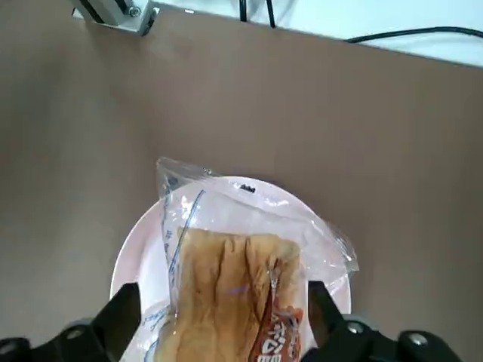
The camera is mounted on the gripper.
sideways offset of the white plate located at 139,257 from fingertips - left by 77 mm
forward end effector travel left to the white plate located at 139,257 - 86 mm
